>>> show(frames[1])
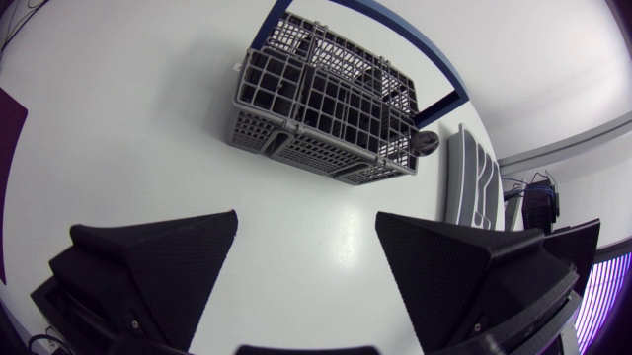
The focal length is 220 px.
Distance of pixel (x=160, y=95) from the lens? 10.1 inches
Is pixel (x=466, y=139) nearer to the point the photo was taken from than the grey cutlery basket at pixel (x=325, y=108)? no
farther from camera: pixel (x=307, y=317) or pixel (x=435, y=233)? pixel (x=307, y=317)
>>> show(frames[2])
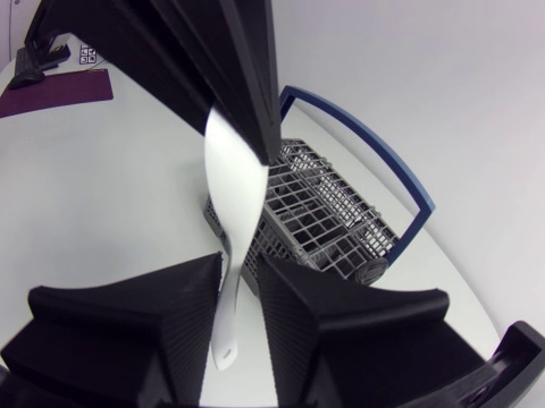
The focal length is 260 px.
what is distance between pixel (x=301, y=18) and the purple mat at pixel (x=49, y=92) 32.0 inches
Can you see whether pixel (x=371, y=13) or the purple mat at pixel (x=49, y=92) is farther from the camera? pixel (x=371, y=13)
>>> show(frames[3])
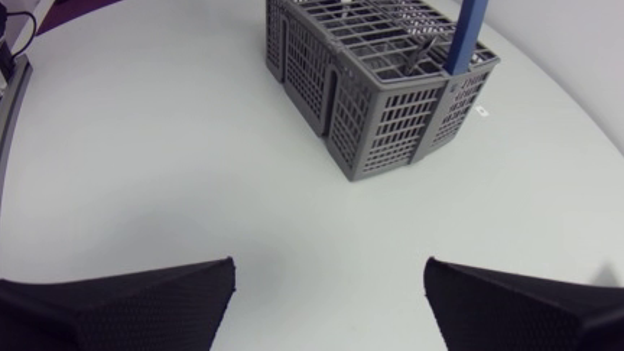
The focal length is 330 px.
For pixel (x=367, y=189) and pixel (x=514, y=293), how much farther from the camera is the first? 9.7 inches
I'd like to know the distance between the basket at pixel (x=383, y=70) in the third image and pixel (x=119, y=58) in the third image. 16.0 inches
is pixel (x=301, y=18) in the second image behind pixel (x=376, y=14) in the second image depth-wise yes
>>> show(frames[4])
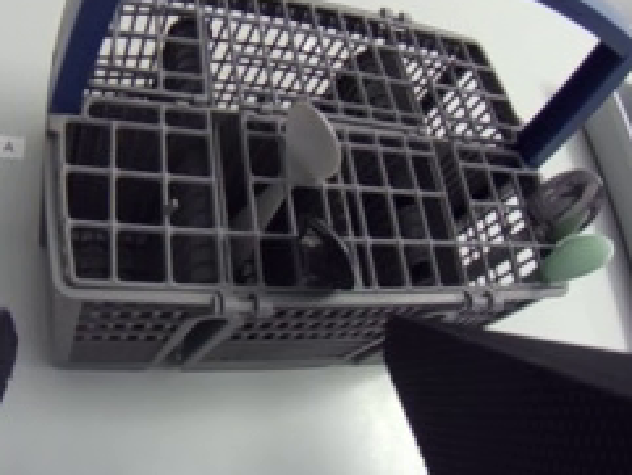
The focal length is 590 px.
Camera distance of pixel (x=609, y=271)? 18.7 inches
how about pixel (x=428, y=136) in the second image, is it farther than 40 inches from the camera no
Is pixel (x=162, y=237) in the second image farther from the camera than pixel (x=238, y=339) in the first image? yes
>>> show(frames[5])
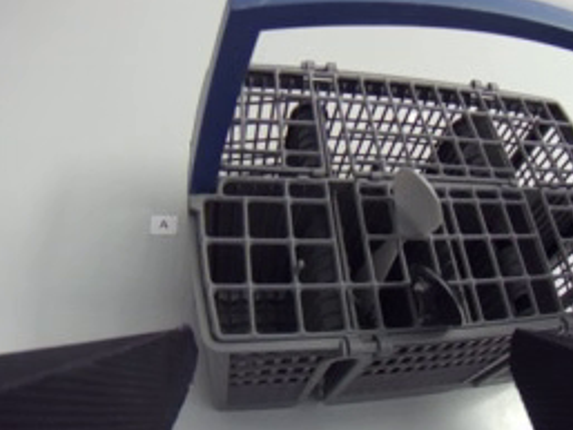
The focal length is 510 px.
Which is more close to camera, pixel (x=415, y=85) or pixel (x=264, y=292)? pixel (x=264, y=292)
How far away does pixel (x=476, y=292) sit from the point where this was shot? 7.7 inches
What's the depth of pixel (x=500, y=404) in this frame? 11.4 inches
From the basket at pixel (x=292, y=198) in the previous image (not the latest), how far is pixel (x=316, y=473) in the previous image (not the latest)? 6.3 inches
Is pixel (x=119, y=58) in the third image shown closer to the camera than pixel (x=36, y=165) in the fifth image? no
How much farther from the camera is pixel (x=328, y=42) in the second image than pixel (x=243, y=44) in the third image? 9.2 inches
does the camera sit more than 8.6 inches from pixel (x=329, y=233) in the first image yes
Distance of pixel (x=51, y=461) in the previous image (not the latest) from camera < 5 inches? no
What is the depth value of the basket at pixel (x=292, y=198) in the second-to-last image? 8.5 inches
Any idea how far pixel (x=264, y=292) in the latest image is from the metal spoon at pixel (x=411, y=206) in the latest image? 2.7 inches
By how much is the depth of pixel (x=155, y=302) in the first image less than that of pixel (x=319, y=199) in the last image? 6.4 inches
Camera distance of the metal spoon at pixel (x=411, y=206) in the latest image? 7.8 inches
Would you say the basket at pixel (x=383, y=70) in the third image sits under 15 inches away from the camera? yes
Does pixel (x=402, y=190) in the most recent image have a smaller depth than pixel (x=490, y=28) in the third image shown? yes
